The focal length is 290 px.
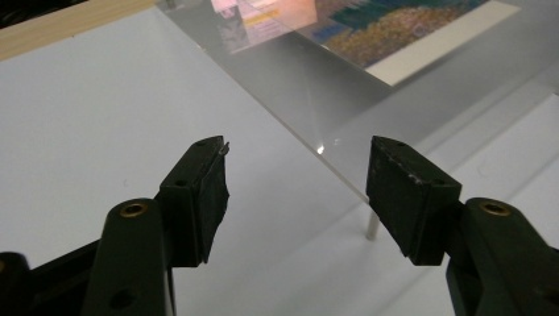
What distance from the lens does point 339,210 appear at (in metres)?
0.194

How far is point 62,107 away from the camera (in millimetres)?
249

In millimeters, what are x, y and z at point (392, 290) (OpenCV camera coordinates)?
(66, 78, 168)

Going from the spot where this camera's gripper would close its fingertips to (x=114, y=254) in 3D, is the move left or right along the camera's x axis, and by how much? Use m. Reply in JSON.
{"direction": "left", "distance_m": 0.043}

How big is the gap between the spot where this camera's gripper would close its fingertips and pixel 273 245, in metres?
0.087

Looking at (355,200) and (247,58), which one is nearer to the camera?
(355,200)

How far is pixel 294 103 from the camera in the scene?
0.802ft

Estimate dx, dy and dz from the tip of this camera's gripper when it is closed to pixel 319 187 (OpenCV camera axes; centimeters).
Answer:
(1.9, 1.3, 9.0)

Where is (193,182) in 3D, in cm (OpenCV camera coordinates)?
(-2.3, 0.6, 7.5)

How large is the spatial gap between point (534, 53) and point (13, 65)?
498mm

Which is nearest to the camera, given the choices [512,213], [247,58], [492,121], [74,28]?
[512,213]

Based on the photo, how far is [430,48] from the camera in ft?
0.645

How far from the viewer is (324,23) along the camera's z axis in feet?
0.758

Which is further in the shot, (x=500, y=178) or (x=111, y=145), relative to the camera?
(x=111, y=145)

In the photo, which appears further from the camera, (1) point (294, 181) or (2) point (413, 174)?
(1) point (294, 181)

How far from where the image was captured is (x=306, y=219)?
19.2cm

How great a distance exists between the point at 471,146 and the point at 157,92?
26.2 centimetres

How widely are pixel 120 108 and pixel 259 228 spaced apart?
0.164 meters

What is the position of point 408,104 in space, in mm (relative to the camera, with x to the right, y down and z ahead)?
(107, -45, 239)

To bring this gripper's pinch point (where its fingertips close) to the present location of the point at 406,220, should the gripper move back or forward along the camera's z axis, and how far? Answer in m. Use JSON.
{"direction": "back", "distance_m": 0.030}

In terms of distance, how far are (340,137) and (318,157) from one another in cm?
2.6

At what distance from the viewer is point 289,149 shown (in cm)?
22.1

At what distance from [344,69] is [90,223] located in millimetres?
240

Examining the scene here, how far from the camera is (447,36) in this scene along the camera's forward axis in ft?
0.667

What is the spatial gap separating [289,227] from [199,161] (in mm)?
117

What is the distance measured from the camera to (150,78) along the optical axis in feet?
0.868

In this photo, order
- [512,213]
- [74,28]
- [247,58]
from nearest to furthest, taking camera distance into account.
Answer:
[512,213] → [247,58] → [74,28]
